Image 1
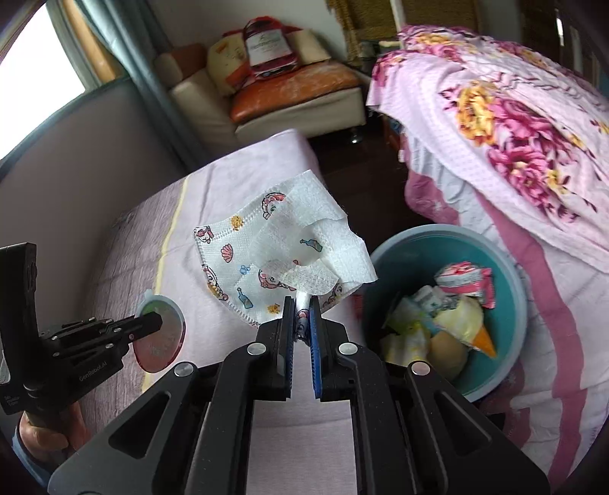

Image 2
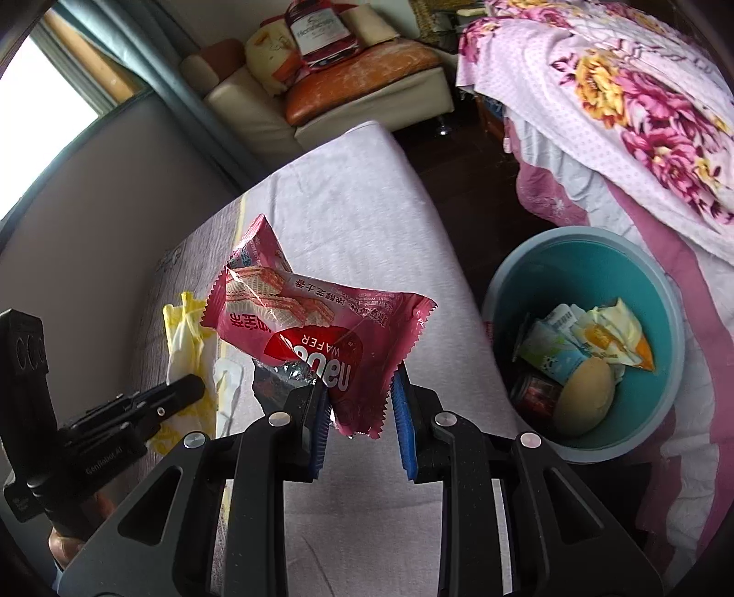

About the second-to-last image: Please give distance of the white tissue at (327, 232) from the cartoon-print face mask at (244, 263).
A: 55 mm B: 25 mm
A
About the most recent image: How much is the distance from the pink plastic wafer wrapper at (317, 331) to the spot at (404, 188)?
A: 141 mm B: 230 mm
B
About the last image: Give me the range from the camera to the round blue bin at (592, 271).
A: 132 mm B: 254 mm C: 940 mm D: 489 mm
B
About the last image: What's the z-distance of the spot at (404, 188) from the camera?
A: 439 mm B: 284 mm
B
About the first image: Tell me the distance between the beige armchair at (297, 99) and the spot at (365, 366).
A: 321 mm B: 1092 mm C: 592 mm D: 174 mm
B
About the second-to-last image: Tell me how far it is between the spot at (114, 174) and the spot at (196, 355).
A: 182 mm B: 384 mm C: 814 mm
C
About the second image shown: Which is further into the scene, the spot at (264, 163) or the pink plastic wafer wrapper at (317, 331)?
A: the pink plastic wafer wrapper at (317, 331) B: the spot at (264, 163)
B
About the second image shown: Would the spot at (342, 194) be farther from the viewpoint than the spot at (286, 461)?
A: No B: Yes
B
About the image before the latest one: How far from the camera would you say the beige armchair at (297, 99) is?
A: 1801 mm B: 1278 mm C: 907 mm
C
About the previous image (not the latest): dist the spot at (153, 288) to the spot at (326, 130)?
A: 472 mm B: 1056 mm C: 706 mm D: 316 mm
B
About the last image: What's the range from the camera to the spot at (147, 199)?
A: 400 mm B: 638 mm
B
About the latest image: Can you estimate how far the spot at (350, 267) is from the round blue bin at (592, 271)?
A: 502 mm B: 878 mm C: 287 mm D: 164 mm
C
